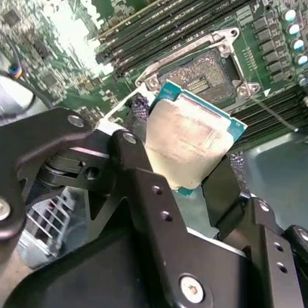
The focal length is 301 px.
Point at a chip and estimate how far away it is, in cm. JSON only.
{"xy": [190, 137], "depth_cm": 14.2}
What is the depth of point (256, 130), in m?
0.307
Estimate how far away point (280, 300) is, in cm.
7.3
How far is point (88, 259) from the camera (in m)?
0.064
